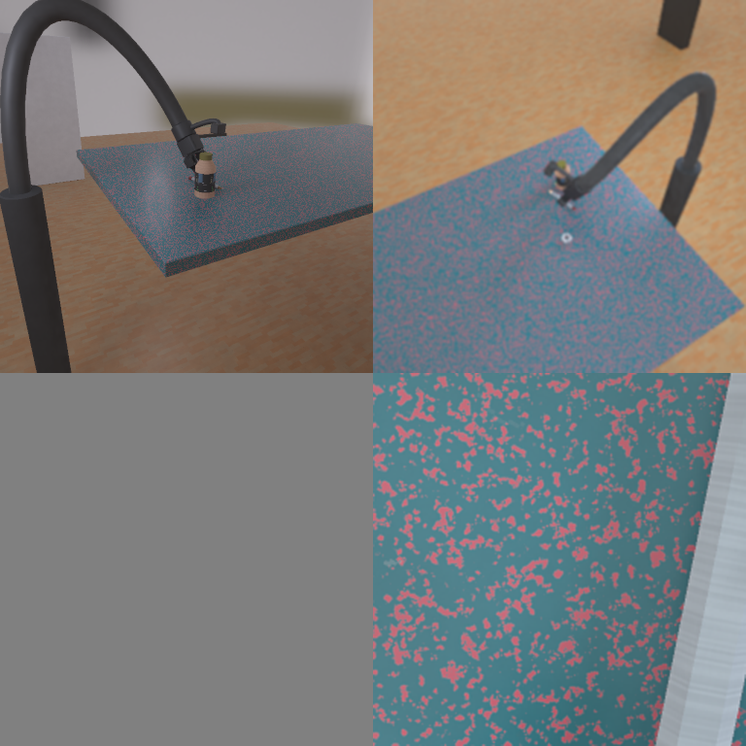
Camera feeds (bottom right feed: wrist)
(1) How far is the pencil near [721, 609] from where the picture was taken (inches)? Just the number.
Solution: 5.1
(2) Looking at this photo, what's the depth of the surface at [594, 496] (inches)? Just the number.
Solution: 5.5
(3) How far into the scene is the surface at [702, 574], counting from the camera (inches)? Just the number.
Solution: 5.2
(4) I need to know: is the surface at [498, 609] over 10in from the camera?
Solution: No
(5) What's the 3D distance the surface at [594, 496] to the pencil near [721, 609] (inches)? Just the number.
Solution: 1.0
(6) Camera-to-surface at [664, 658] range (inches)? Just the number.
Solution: 5.5
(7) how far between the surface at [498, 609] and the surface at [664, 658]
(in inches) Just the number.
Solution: 1.0
